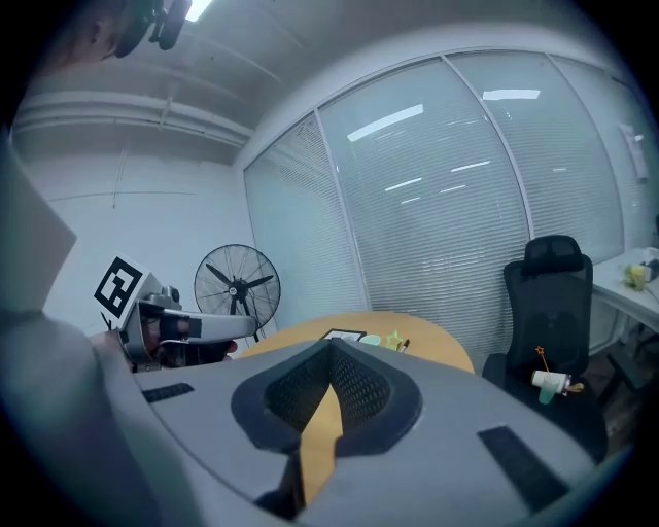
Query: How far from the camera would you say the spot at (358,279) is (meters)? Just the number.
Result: 1.055
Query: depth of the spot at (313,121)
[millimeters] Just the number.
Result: 1034
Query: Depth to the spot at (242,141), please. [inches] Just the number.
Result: 57.3
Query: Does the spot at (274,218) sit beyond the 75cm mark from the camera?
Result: yep
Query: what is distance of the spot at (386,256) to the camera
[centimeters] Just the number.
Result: 95.3
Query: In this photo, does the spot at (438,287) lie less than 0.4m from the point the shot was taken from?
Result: nope
